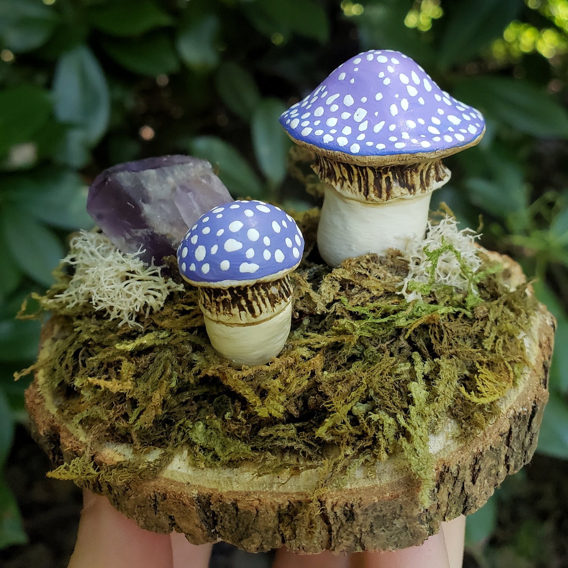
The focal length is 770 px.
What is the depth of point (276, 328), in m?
0.217
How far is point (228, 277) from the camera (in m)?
0.198
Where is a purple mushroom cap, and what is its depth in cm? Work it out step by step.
Pixel: (382, 111)
Opposite edges: (290, 107), (482, 117)
Size in pixels = sqrt((482 - 290)^2 + (117 - 107)^2) = 192 px
Physical size: about 5.6 cm
Distance = focal length * physical size / size in pixels = 770 * 5.6 / 192 = 22.5 cm
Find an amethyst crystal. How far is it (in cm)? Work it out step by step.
Pixel: (154, 202)
Opposite edges: (95, 219), (222, 183)
Size in pixels = sqrt((222 - 95)^2 + (219 - 183)^2) = 132 px
Physical size: about 4.2 cm
Distance = focal length * physical size / size in pixels = 770 * 4.2 / 132 = 24.5 cm
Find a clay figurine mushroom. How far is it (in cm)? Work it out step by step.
Pixel: (379, 150)
Opposite edges: (355, 255), (401, 54)
Size in pixels = sqrt((401 - 355)^2 + (255 - 54)^2) = 206 px
Physical size: about 6.1 cm
Distance = focal length * physical size / size in pixels = 770 * 6.1 / 206 = 22.8 cm
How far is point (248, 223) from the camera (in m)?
0.201
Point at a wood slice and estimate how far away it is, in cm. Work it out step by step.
Pixel: (288, 496)
Opposite edges: (77, 484), (530, 456)
Size in pixels = sqrt((530 - 77)^2 + (484 - 456)^2) = 454 px
Physical size: about 12.2 cm
Distance = focal length * physical size / size in pixels = 770 * 12.2 / 454 = 20.7 cm
